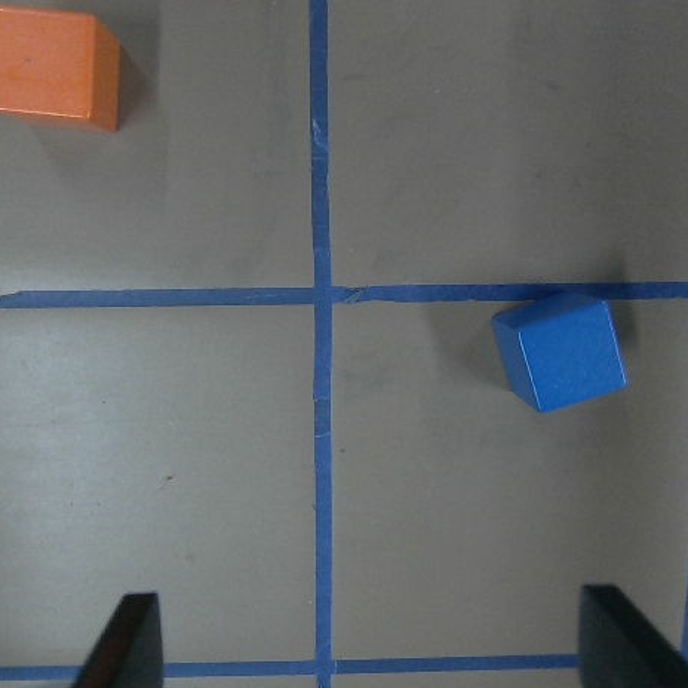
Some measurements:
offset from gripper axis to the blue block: 4 in right, 2 in up
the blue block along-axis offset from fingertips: 8 in
